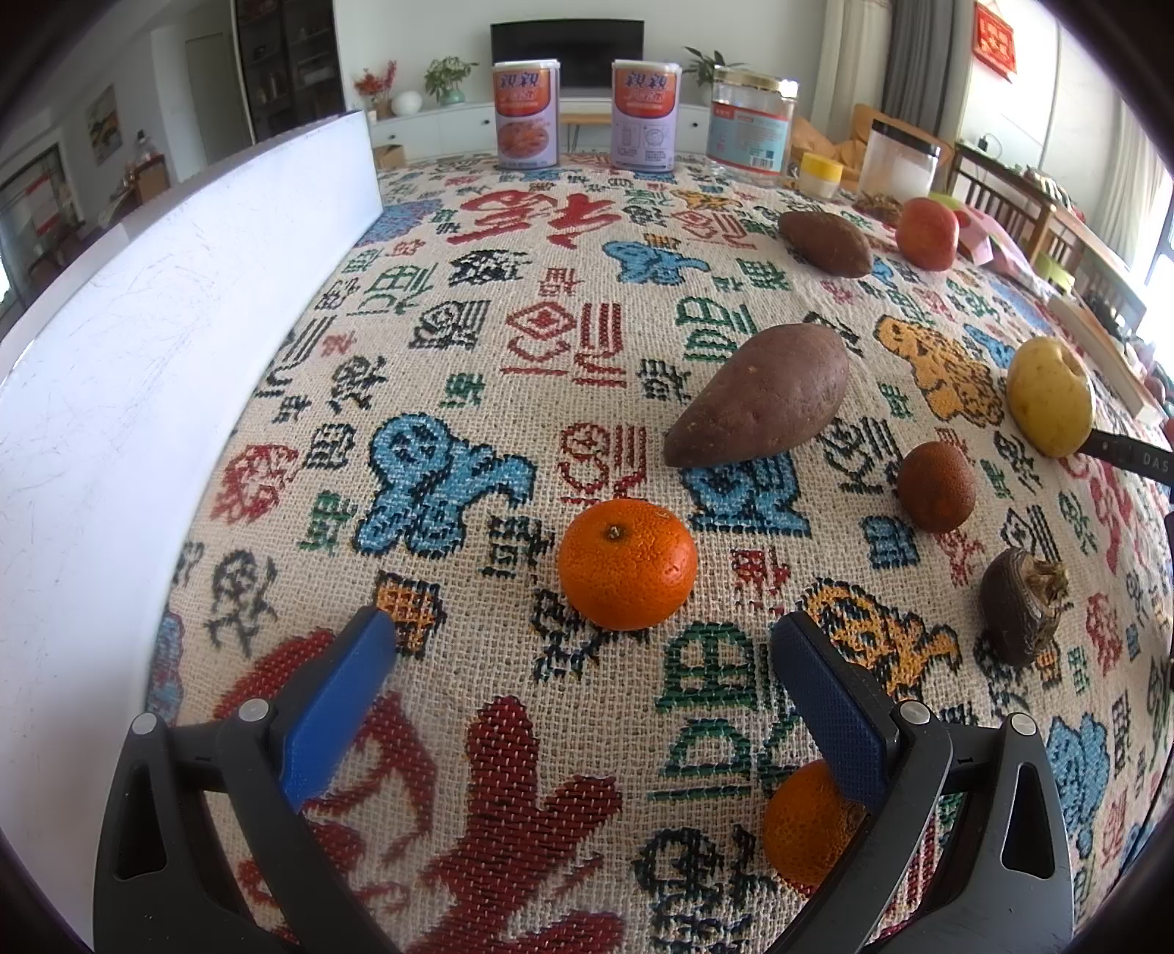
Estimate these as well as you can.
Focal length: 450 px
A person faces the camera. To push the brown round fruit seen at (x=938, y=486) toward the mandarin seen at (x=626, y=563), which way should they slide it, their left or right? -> right
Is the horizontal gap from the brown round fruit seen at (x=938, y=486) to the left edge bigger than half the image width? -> yes
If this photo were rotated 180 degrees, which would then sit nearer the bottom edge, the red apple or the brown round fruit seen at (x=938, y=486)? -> the red apple
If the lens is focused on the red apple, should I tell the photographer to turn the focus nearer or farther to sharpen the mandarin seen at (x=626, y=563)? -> nearer
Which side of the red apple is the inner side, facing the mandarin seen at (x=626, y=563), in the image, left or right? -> left
